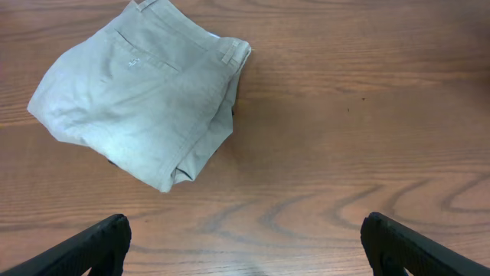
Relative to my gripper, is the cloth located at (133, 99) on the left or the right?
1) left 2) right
1)
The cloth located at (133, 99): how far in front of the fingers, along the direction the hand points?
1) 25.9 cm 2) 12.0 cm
1)
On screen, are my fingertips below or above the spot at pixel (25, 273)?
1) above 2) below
1)
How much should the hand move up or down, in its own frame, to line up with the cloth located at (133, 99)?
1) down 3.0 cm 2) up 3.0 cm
1)
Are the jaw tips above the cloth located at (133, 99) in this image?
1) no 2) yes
1)
